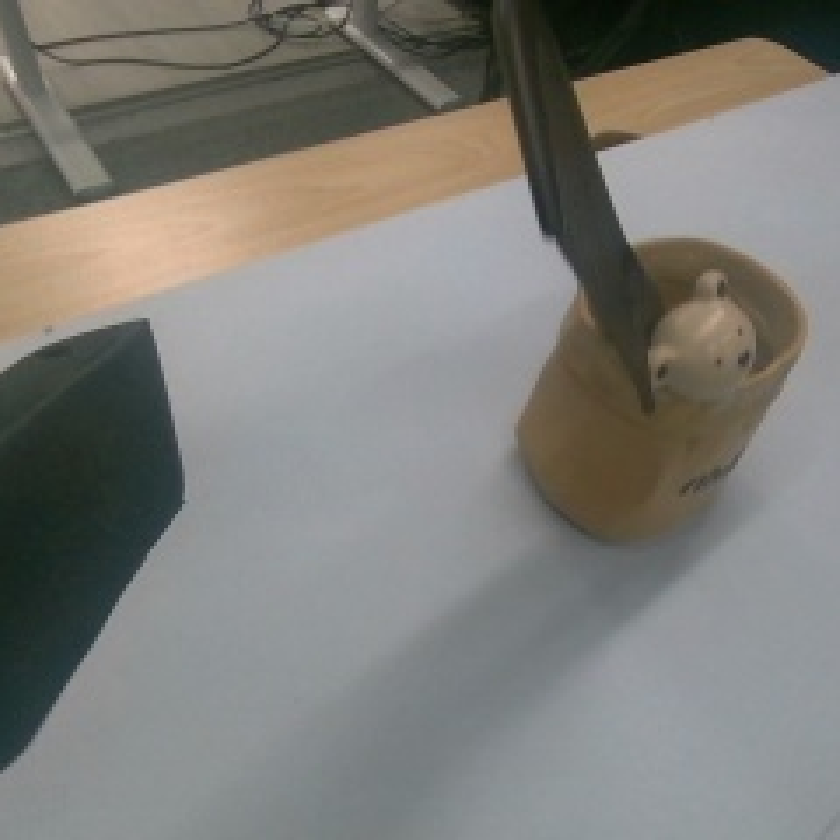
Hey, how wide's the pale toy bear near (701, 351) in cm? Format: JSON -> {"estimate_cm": 2.6}
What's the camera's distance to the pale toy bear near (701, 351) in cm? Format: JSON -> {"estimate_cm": 19.5}
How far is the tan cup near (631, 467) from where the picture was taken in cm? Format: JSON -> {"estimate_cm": 23.8}
